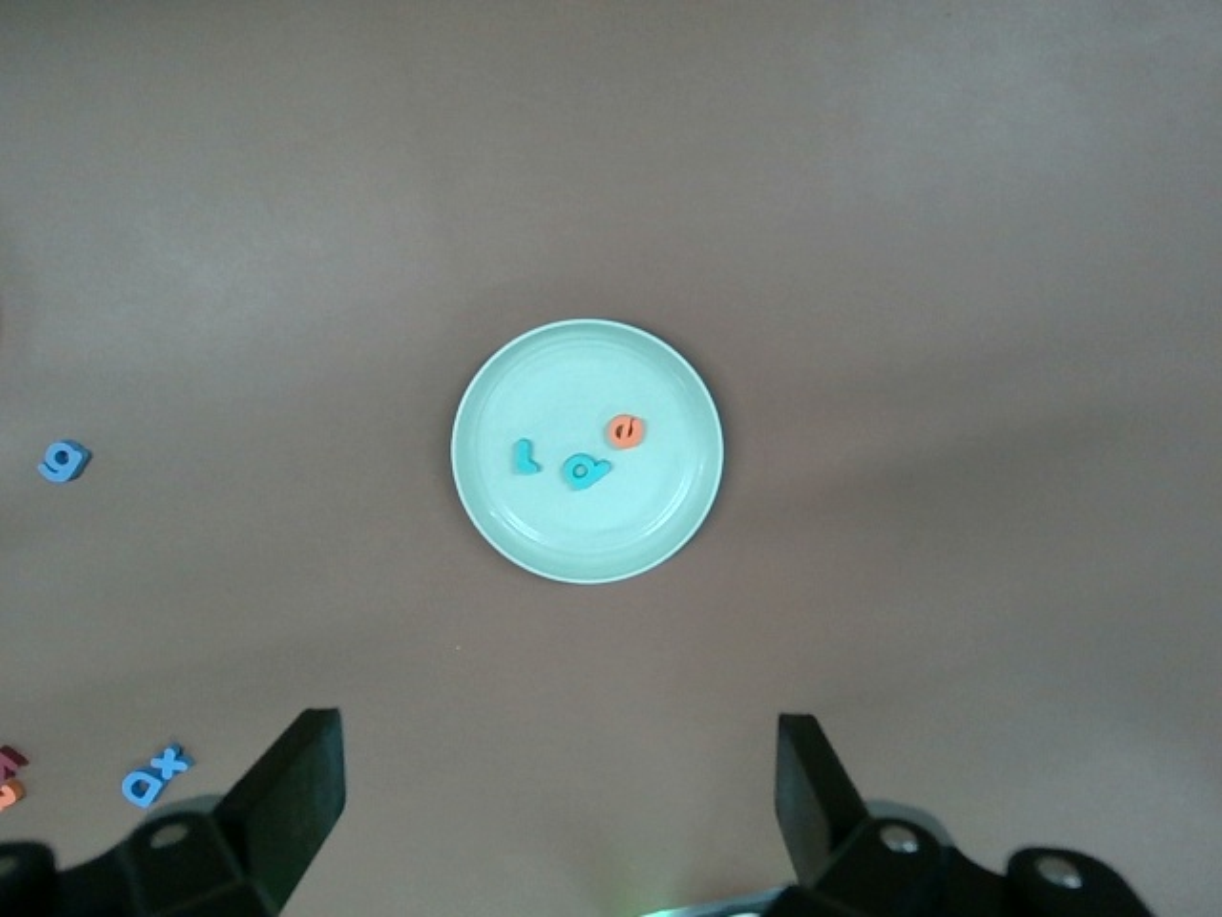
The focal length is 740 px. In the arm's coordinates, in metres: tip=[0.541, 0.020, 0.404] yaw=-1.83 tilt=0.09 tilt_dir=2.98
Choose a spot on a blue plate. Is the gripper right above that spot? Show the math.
Blue plate: at (579, 507)
Going straight down, the gripper lands at: (591, 431)
Offset right in the picture ≈ -0.010 m
Offset up in the picture ≈ -0.059 m
Picture right, in the arm's axes = (cos(yaw), sin(yaw)) = (cos(-1.83), sin(-1.83)) = (-0.256, -0.967)
Picture up, in the arm's axes = (-sin(yaw), cos(yaw)) = (0.967, -0.256)
Move = offset right × picture right + offset up × picture up = -0.010 × (-0.256, -0.967) + (-0.059) × (0.967, -0.256) = (-0.054, 0.025) m
New position = tip + move = (0.541, 0.020) + (-0.054, 0.025) = (0.487, 0.045) m
Distance to move = √((-0.054)² + 0.025²) = 0.060 m
Lined up (within 0.02 m)? 0.060 ≥ 0.02, so no
